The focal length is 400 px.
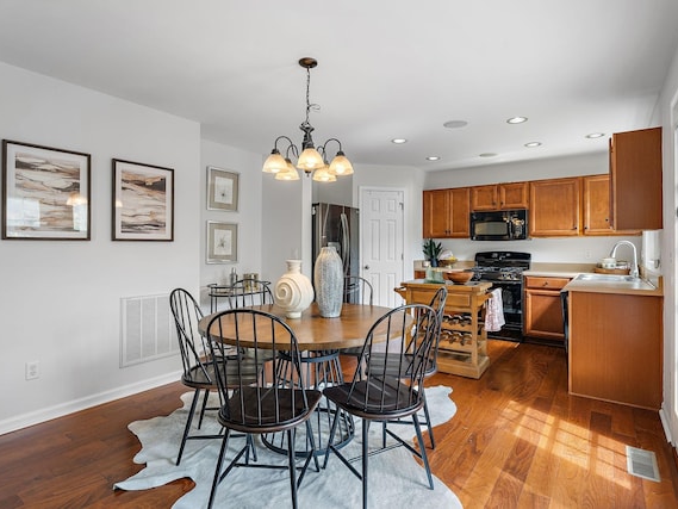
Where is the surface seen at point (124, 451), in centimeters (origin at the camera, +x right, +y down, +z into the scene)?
(-124, 114, 232)

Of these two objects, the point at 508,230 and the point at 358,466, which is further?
the point at 508,230

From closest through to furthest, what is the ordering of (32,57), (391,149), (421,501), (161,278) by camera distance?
1. (421,501)
2. (32,57)
3. (161,278)
4. (391,149)

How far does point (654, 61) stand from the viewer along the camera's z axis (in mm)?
2414

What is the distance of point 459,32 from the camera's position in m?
2.12

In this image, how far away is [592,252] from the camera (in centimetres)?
494

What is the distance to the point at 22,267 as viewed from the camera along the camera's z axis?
2659 mm

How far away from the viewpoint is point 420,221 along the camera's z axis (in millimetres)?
5883

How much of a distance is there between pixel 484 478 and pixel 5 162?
3376 mm

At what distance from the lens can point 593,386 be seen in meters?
2.99

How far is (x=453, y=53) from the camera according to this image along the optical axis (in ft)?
7.68

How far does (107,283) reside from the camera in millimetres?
3097

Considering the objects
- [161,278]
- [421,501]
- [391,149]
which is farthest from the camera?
[391,149]

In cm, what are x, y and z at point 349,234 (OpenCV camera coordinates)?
(15, -27, 529)

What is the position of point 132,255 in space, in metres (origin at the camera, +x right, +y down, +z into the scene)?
(-1.67, 0.01, 3.25)

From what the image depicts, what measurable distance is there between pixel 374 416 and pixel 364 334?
0.37 metres

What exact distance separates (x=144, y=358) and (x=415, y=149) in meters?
3.51

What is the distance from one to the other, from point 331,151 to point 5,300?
11.1 ft

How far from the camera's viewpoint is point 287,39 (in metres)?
2.23

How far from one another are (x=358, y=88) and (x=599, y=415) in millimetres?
2858

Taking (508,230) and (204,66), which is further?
(508,230)

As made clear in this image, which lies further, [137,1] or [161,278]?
[161,278]

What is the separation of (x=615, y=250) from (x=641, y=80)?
2739 millimetres
